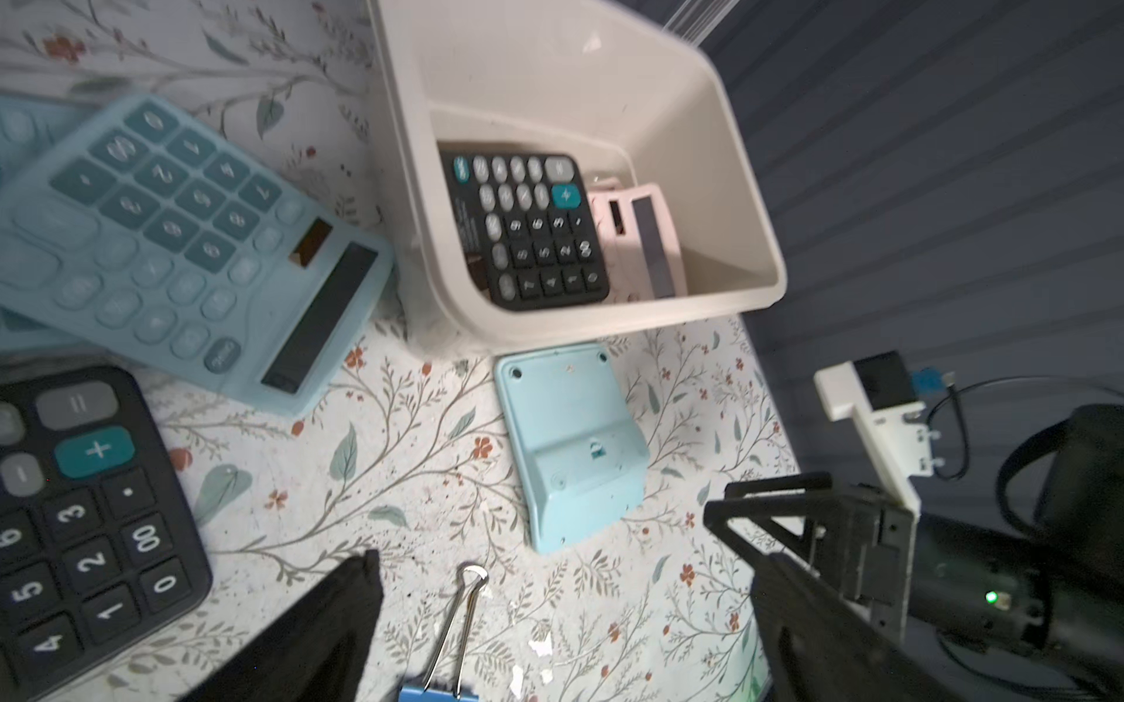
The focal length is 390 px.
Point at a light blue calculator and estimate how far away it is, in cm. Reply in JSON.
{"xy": [170, 254], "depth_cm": 19.6}
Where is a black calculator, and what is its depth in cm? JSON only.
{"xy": [103, 559], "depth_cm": 17.0}
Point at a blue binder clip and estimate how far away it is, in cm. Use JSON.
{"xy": [474, 576], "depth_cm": 26.7}
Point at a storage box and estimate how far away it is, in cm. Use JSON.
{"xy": [533, 74], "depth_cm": 29.7}
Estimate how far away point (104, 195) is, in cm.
18.6
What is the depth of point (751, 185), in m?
0.324
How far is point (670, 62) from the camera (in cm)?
32.2
